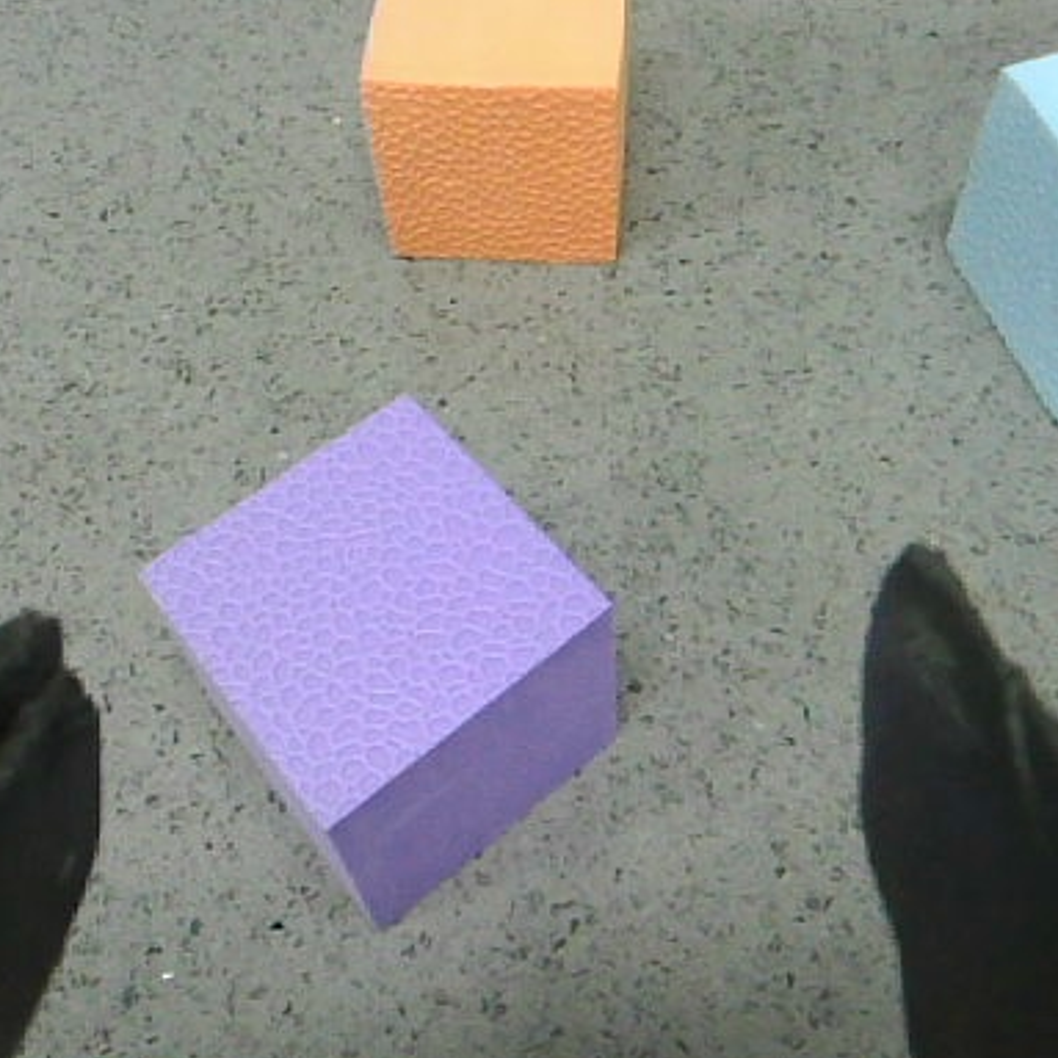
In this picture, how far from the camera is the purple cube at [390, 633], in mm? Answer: It's roughly 227 millimetres from the lens.
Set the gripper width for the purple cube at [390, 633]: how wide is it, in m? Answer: About 0.060 metres across.
